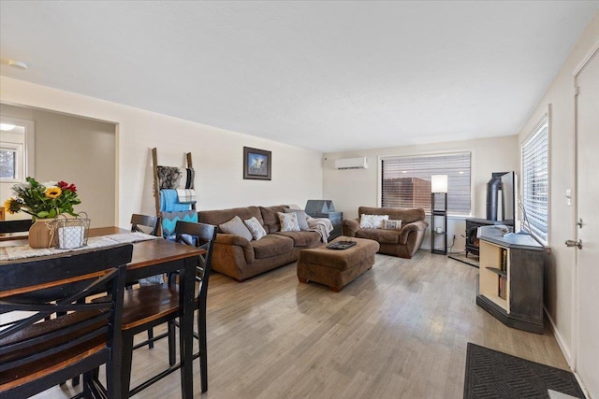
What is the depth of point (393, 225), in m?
5.28
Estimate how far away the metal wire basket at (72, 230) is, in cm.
138.8
